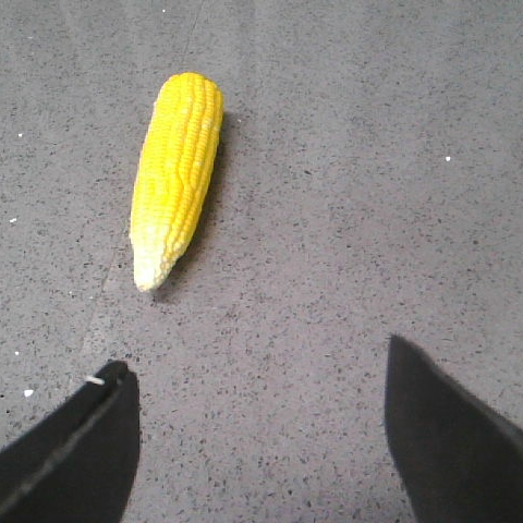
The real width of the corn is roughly 45 mm.
